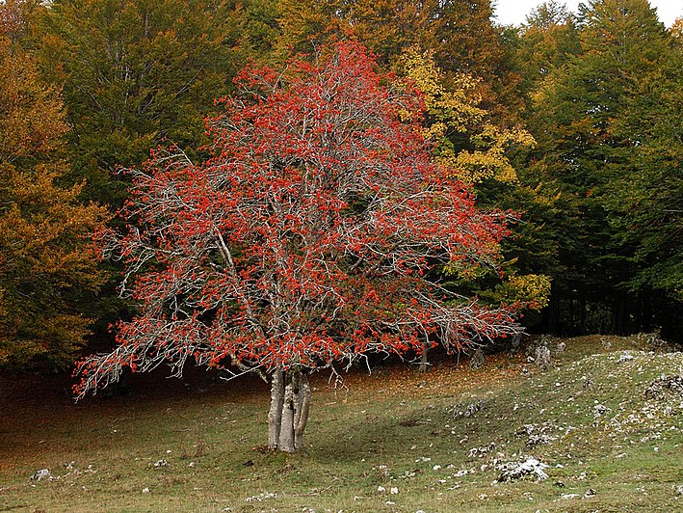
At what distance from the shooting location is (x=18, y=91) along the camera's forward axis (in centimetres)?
2184

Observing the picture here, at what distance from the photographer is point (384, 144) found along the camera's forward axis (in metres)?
17.6

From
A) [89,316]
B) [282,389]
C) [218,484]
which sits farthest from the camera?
[89,316]

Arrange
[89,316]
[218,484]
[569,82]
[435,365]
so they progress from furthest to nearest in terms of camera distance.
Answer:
[569,82], [435,365], [89,316], [218,484]

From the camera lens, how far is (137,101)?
2916cm

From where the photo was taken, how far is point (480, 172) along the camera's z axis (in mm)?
30532

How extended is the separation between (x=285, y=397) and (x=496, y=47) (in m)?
25.5

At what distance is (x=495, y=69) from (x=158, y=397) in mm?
24823

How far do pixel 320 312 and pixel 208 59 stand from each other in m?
20.3

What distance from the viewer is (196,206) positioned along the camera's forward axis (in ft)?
56.9

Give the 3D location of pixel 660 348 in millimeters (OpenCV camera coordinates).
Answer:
(14778, 4265, 30240)

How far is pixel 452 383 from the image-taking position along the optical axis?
29165 millimetres

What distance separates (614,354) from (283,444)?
41.4 feet

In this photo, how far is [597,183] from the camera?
129 feet

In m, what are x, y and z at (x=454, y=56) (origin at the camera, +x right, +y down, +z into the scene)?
(5.91, -10.47, 34.45)

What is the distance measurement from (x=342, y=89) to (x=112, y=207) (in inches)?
594

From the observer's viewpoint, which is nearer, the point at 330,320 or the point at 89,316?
the point at 330,320

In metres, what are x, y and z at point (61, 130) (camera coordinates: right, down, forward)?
(-9.45, -4.24, 22.53)

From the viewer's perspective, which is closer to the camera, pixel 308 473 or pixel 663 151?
pixel 308 473

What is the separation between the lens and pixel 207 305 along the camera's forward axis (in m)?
15.9

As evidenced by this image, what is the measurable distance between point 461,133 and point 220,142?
15356 millimetres

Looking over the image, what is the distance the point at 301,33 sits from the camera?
3622cm

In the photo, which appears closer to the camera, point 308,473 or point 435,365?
point 308,473
